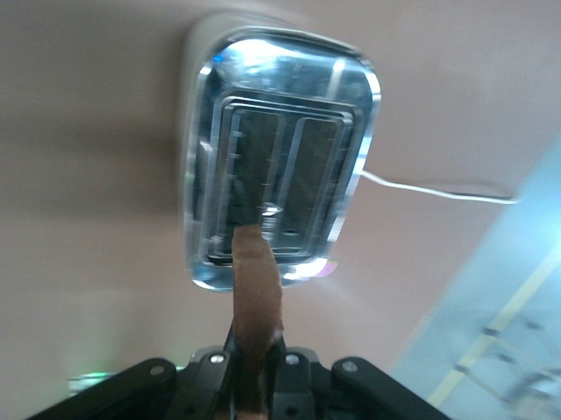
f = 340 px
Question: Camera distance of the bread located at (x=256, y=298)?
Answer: 14.1 centimetres.

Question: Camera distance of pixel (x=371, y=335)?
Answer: 82.0 centimetres.

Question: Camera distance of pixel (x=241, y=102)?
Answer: 25.0 centimetres.

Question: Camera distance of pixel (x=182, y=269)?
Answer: 55.1 centimetres.

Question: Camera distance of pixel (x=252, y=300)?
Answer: 14.1 centimetres.

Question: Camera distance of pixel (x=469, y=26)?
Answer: 46.3 centimetres.

